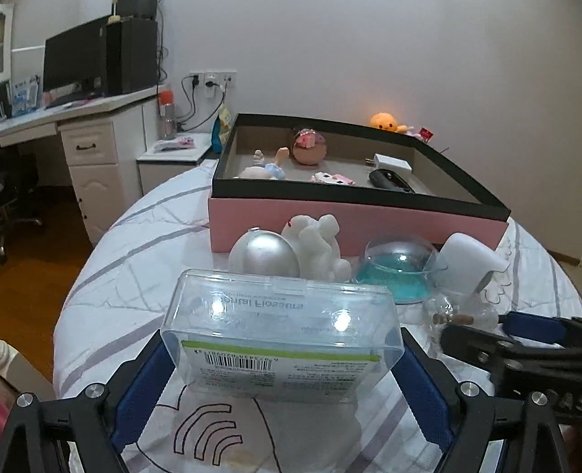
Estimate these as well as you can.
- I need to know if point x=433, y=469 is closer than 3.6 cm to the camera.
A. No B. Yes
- A
